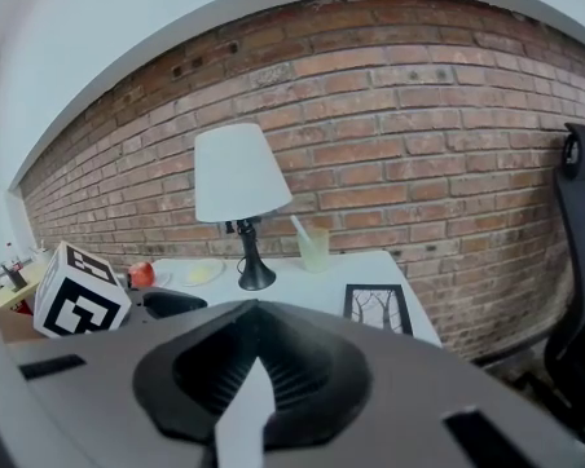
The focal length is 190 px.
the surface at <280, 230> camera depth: 54.6cm.
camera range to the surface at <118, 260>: 72.7cm.
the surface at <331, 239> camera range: 53.5cm.
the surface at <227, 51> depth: 36.5cm.
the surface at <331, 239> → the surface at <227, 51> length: 59.2cm.
